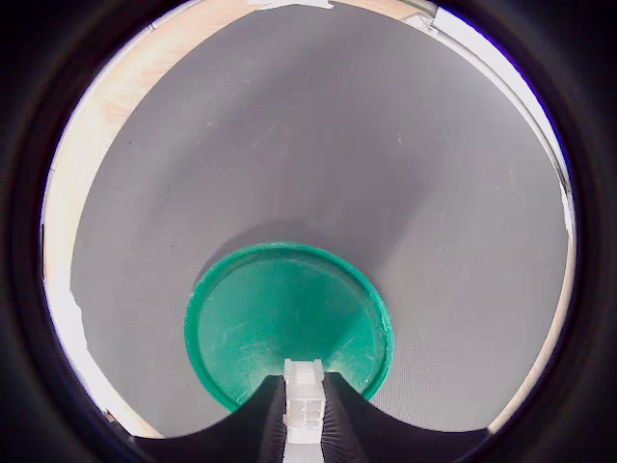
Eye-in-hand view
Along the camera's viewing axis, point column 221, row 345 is 100 millimeters out.
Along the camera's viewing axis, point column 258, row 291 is 102 millimeters out.
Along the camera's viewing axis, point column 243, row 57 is 118 millimeters out.
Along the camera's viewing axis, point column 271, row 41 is 119 millimeters out.
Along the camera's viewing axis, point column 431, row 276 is 103 millimeters out.
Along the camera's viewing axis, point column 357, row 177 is 108 millimeters out.
